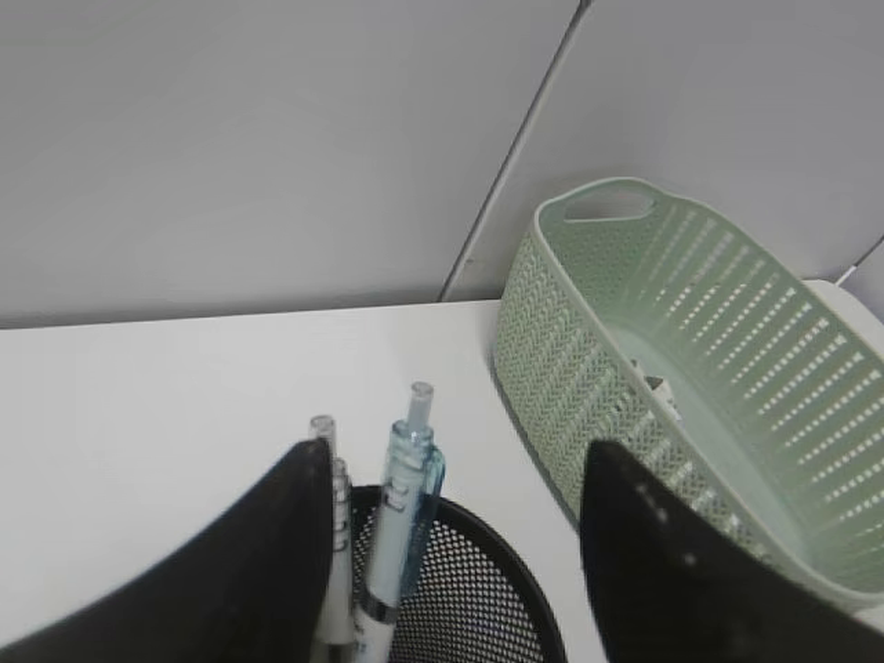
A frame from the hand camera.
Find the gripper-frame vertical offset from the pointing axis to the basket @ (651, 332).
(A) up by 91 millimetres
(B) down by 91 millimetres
B
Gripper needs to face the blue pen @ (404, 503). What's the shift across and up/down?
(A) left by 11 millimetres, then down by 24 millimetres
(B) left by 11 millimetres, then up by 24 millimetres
A
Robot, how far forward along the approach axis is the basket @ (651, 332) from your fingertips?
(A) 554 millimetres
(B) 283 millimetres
B
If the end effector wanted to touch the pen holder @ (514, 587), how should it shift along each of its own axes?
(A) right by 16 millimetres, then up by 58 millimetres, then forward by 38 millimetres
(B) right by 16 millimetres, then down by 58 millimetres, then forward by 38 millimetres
B
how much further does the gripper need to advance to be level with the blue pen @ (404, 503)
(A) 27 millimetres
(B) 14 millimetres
A
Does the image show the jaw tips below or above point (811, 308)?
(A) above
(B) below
B
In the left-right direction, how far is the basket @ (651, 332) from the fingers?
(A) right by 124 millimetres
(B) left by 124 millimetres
A
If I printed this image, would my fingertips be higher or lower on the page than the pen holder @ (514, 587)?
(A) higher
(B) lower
A
